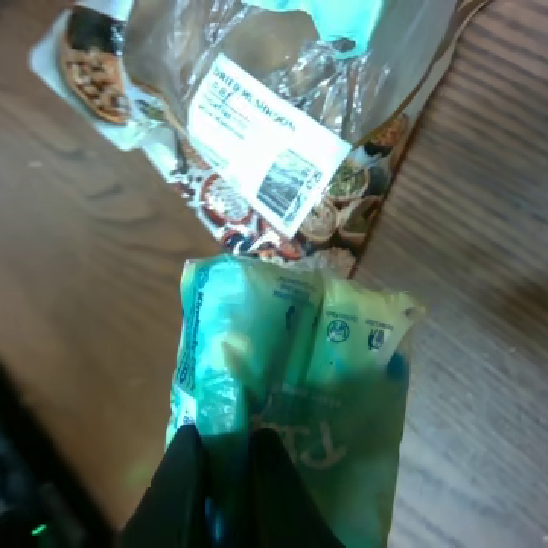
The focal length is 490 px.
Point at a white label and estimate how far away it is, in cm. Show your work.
Location: (276, 154)
Endpoints: (191, 101), (322, 193)
Apparent size = √((322 - 191)² + (193 - 101)²) = 160 px
True size ≈ 5.0 cm
Distance from the camera = focal length · true size / apparent size = 490 · 5.0 / 160 = 15.3 cm
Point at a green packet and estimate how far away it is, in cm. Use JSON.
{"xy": [294, 352], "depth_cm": 9.4}
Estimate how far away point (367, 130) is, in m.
0.136
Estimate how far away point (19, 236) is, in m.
0.334
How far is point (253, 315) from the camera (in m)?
0.090
